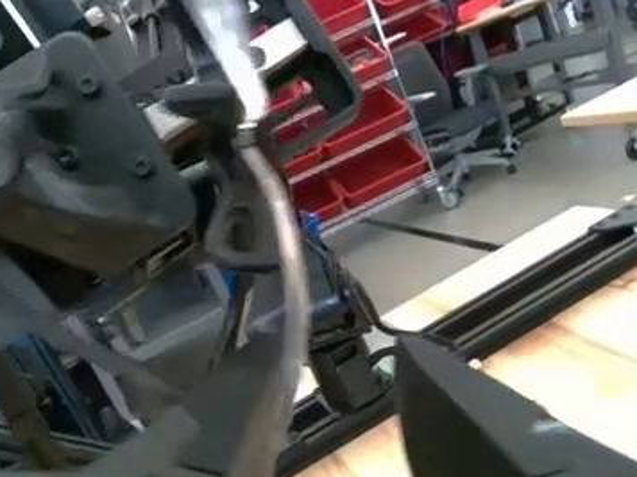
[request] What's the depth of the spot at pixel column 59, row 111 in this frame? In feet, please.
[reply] Its depth is about 0.4 ft.
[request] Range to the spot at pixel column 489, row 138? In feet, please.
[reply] Looks like 13.9 ft.
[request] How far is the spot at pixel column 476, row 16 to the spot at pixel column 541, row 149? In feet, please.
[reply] Just about 3.3 ft.
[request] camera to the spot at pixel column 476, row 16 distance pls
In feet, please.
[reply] Approximately 12.5 ft.
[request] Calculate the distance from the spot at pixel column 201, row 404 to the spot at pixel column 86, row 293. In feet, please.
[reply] Close to 0.3 ft.
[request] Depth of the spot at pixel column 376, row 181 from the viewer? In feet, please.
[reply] The spot at pixel column 376, row 181 sits about 12.1 ft away.
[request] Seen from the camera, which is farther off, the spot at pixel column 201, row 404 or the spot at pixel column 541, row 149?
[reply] The more distant is the spot at pixel column 541, row 149.
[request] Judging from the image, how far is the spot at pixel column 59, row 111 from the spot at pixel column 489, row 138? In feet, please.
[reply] Roughly 14.3 ft.
